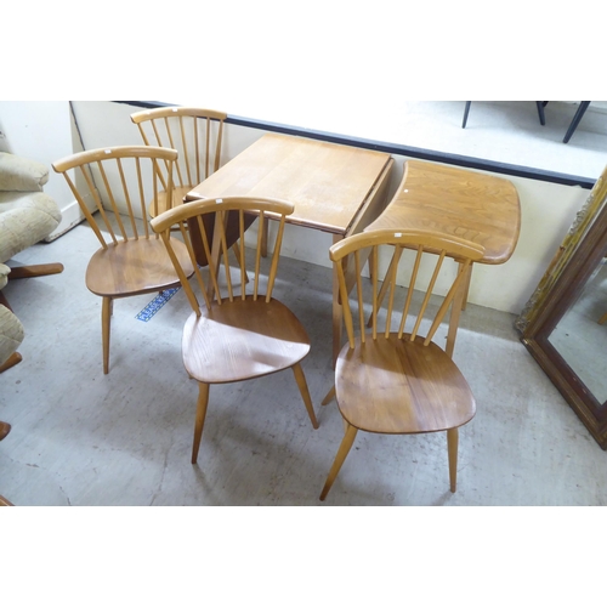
1. Do you know how wide the pale wood table at pixel <310, 187> is? (Unit: m) Round it.
About 0.6 meters.
2. How far is it from the curved chair top rail at pixel <114, 154> over to the pale wood table at pixel <310, 187>? (Unit: m) Round it.
About 0.7 meters.
3. Tell me the actual length of the curved chair top rail at pixel <114, 154>. (Unit: m) Round it.
About 0.4 meters.
4. narrower than 0.02 meters, the wooden leg of furniture at pixel <336, 311>?
No.
